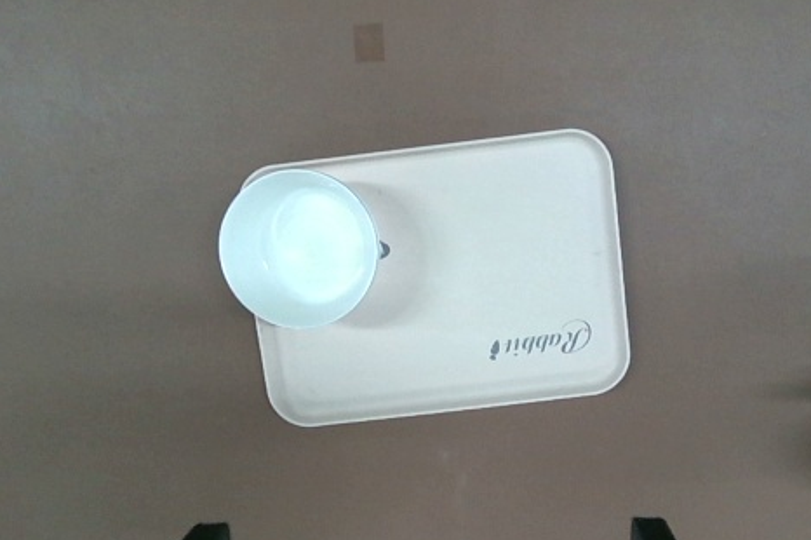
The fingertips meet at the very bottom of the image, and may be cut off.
**Question:** Across and up/down, how far is the bowl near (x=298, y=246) from where the TCP is pointing? Round it. Reply in plain English.
**Answer:** Adjust 13 centimeters to the left and 5 centimeters up.

**Question:** Compute the lateral displacement of the tray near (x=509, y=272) from the center of the fingertips. Round it. Reply in plain English.
**Answer:** 4 centimeters to the right, approximately.

**Question:** Still short of the tray after the jaws advance 60 centimeters straight ahead?
**Answer:** no

